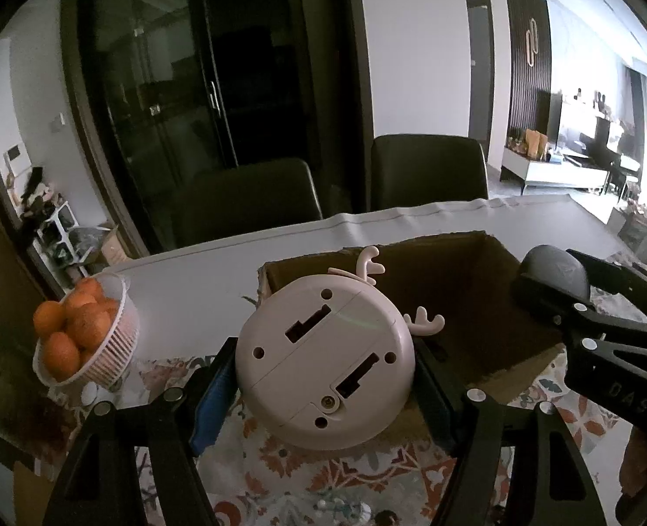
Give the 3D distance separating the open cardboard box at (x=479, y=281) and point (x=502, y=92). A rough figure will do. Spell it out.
Two hundred eighty-two centimetres.
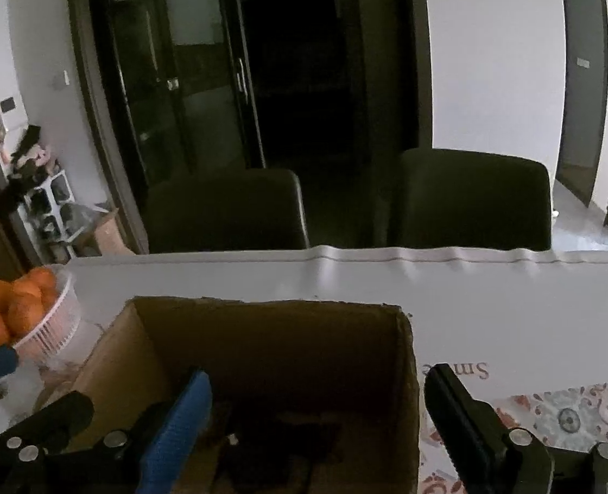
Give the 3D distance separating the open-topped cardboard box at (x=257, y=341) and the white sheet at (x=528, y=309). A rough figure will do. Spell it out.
Thirty-seven centimetres.
